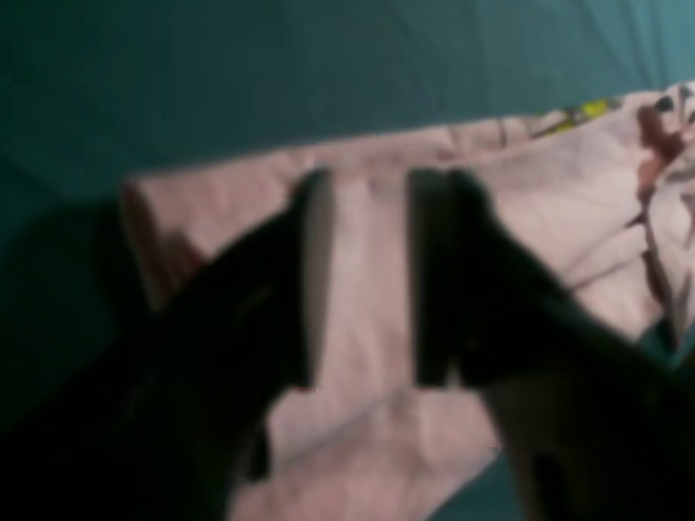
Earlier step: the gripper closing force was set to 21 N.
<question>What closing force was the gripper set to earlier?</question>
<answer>21 N</answer>
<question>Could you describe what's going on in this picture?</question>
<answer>A crumpled pale pink cloth lies on a dark green-blue surface, with a patterned part showing at the right. Two dark, blurry gripper fingers reach in from the lower corners over the cloth.</answer>
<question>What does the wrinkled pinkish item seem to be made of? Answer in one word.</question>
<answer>Fabric</answer>
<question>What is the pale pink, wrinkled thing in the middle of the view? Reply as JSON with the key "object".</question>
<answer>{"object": "piece of cloth"}</answer>
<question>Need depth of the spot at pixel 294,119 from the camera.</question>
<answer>Approximately 8.4 inches.</answer>
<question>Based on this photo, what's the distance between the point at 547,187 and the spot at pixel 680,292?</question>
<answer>Approximately 8.9 inches.</answer>
